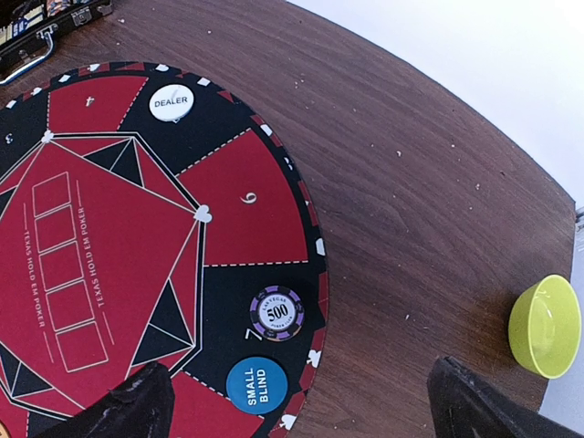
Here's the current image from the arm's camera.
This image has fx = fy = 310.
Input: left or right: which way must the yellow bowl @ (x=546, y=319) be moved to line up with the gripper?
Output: left
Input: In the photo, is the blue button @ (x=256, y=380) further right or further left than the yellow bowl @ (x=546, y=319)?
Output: left
